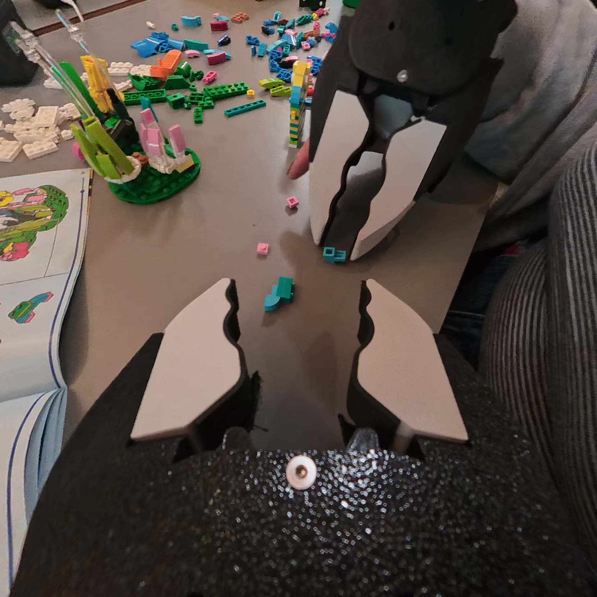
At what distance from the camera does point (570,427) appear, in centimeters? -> 11.9
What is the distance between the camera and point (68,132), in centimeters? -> 23.6
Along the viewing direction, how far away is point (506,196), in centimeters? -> 23.3
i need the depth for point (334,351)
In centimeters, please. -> 16.0
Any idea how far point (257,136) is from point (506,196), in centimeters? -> 24.7
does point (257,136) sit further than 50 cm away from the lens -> no
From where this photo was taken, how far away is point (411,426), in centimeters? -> 6.1
